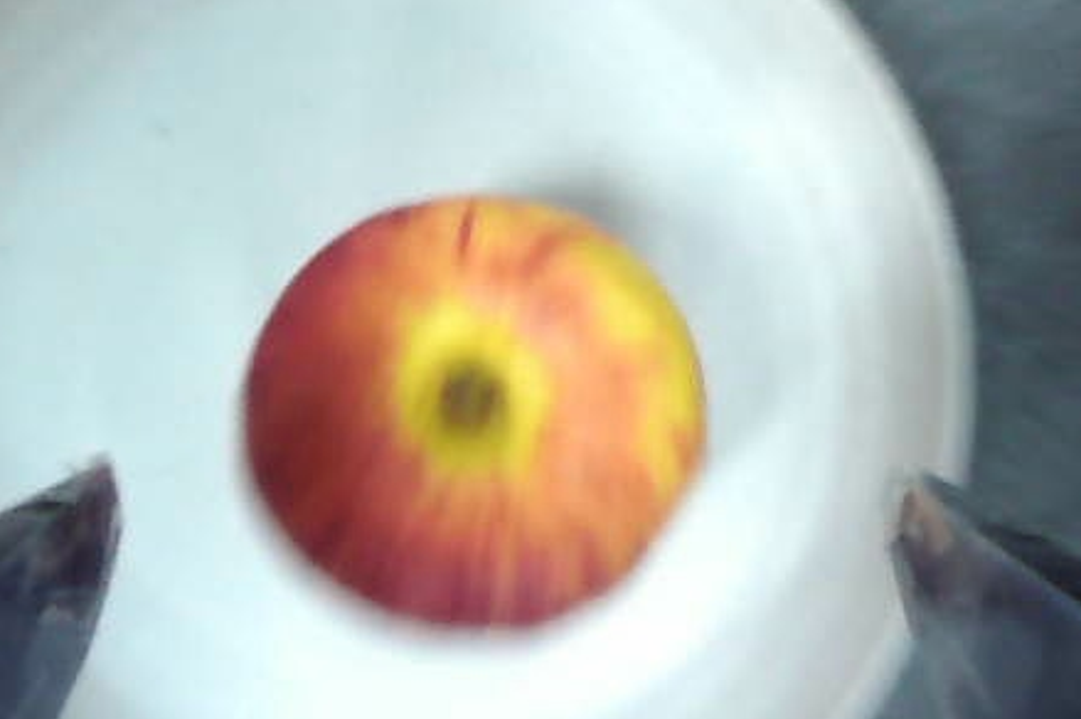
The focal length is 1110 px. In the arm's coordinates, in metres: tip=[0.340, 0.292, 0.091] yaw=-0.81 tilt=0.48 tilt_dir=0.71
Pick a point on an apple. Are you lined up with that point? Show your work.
Apple: at (471, 409)
Spot straight below the gripper: (505, 488)
Error right in the image: about -0.005 m
Error up in the image: about 0.011 m
Image right, in the arm's axes = (cos(yaw), sin(yaw)) = (cos(-0.81), sin(-0.81)) = (0.689, -0.724)
Image up, in the arm's axes = (-sin(yaw), cos(yaw)) = (0.724, 0.689)
Move = error right * image right + error up * image up = -0.005 * (0.689, -0.724) + 0.011 * (0.724, 0.689) = (0.005, 0.011) m
Goal = tip + move = (0.340, 0.292) + (0.005, 0.011) = (0.345, 0.303) m
Length of the move = sqrt(0.005^2 + 0.011^2) = 0.012 m
Lined up (within 0.02 m)? 0.012 < 0.02, so yes
